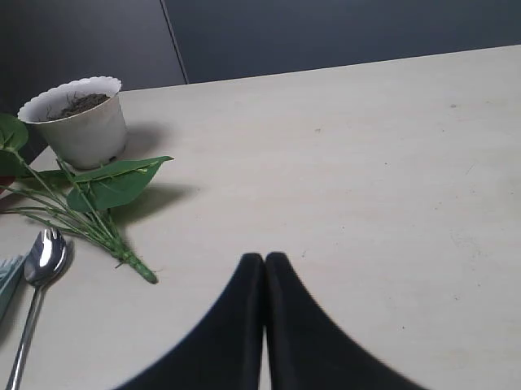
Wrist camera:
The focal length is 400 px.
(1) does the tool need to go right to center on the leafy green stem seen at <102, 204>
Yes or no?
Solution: no
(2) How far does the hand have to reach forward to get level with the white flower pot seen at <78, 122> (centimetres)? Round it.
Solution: Around 36 centimetres to go.
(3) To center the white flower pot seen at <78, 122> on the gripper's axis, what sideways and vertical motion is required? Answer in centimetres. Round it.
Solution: The alignment correction needed for the white flower pot seen at <78, 122> in the gripper's own frame is 21 centimetres to the left and 3 centimetres down.
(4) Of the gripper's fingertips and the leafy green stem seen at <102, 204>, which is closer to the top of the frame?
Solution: The leafy green stem seen at <102, 204> is closer to the top edge than the gripper's fingertips.
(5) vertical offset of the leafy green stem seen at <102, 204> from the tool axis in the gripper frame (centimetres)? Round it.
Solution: The up/down offset of the leafy green stem seen at <102, 204> from the tool axis, in the gripper's own frame, is 9 centimetres down.
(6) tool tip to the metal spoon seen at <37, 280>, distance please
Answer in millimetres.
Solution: I'd put it at 319 millimetres.
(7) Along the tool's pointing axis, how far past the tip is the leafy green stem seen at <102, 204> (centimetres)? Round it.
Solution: Around 27 centimetres forward.
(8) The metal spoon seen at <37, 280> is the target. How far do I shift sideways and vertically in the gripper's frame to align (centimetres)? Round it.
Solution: The alignment correction needed for the metal spoon seen at <37, 280> in the gripper's frame is 20 centimetres to the left and 14 centimetres down.
